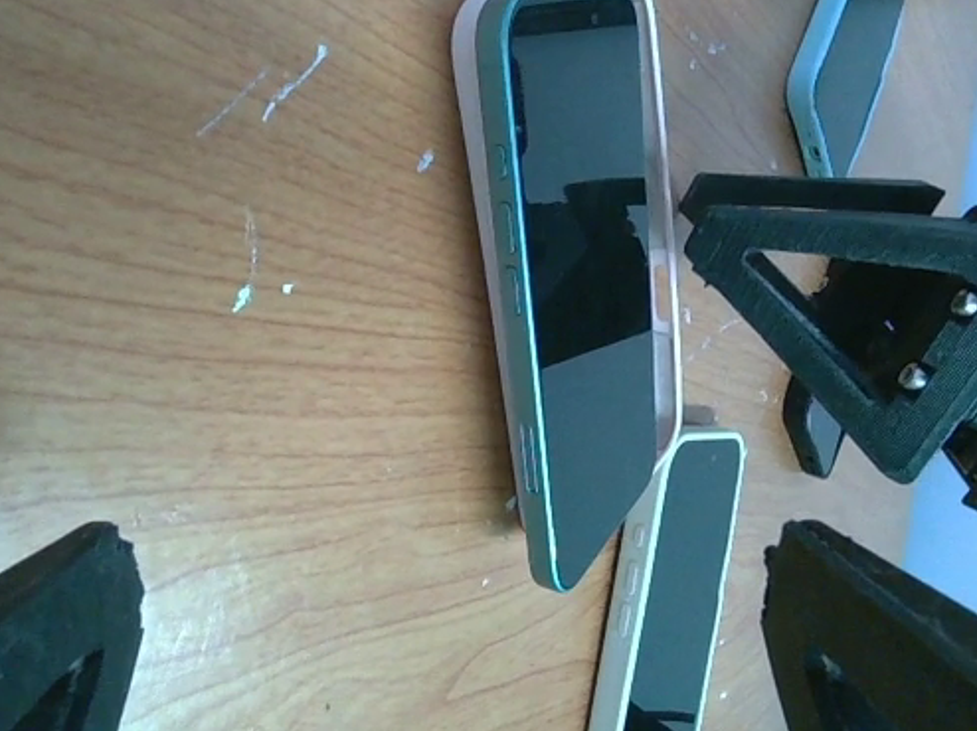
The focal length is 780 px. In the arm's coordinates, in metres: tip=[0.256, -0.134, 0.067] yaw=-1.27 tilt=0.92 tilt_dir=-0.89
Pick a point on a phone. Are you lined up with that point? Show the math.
Phone: pixel (554, 56)
Spot straight below the gripper: (186, 461)
Gap right in the picture ≈ 0.082 m
Gap up in the picture ≈ 0.075 m
Picture right, in the arm's axes = (cos(yaw), sin(yaw)) = (cos(-1.27), sin(-1.27)) = (0.296, -0.955)
Picture up, in the arm's axes = (-sin(yaw), cos(yaw)) = (0.955, 0.296)
Move = gap right · picture right + gap up · picture up = 0.082 · (0.296, -0.955) + 0.075 · (0.955, 0.296) = (0.096, -0.056) m
Goal = tip + move = (0.256, -0.134) + (0.096, -0.056) = (0.352, -0.190) m
Length of the move = √(0.096² + (-0.056)²) = 0.111 m
Lined up (within 0.02 m)? 0.111 ≥ 0.02, so no
